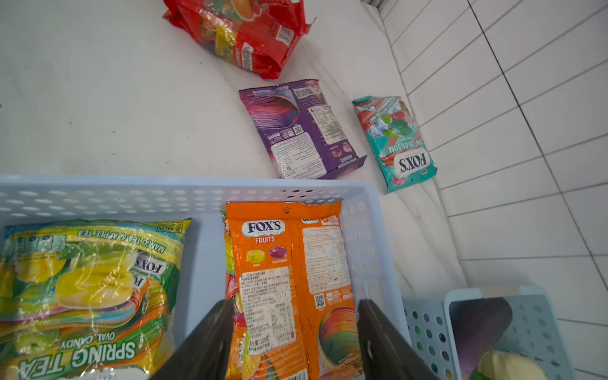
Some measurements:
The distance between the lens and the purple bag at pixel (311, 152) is 30 cm.
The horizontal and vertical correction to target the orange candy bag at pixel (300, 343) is 0 cm to the right and 12 cm down.
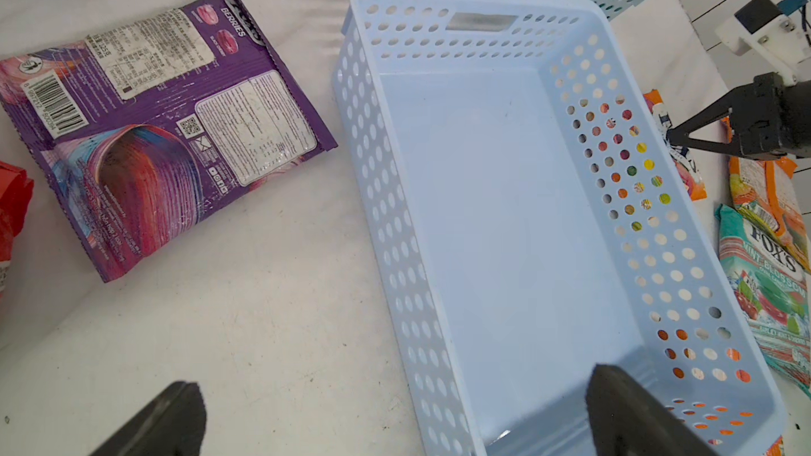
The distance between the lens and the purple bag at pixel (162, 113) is 23 cm.
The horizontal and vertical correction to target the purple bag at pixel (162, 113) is 12 cm to the left and 2 cm up.
